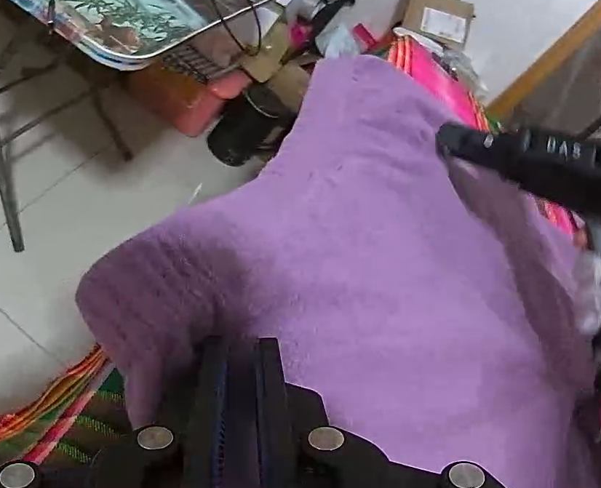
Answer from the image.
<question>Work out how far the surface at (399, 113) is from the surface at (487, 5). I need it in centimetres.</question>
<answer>Estimated: 125.2 cm.</answer>
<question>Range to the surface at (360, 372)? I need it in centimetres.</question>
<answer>I'd estimate 15.3 cm.</answer>
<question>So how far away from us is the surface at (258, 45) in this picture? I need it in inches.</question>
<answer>47.4 in.</answer>
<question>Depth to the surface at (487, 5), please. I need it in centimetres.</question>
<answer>I'd estimate 119.8 cm.</answer>
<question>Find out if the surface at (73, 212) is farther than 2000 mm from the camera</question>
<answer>No.</answer>
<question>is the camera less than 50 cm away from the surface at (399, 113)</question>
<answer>Yes.</answer>
